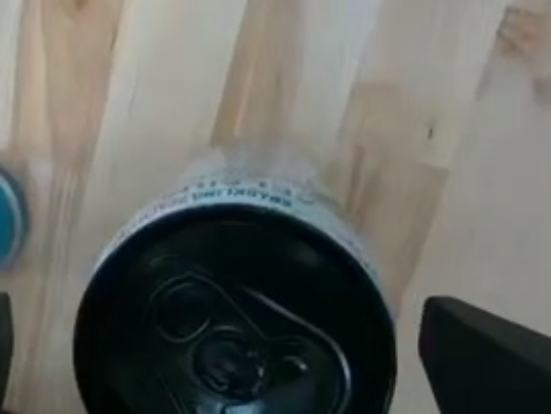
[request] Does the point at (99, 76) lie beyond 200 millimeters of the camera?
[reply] yes
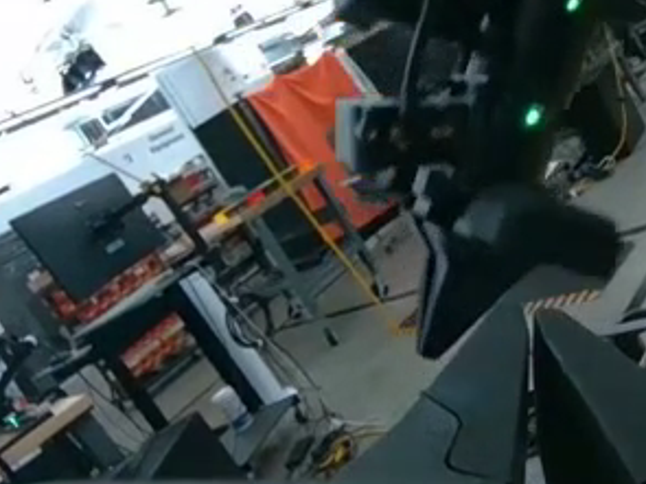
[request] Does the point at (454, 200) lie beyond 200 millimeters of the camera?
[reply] yes
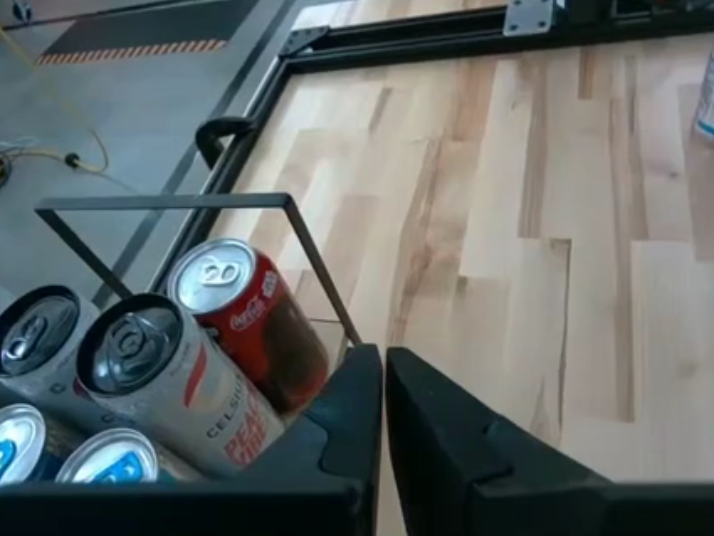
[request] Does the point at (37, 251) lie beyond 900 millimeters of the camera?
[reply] yes
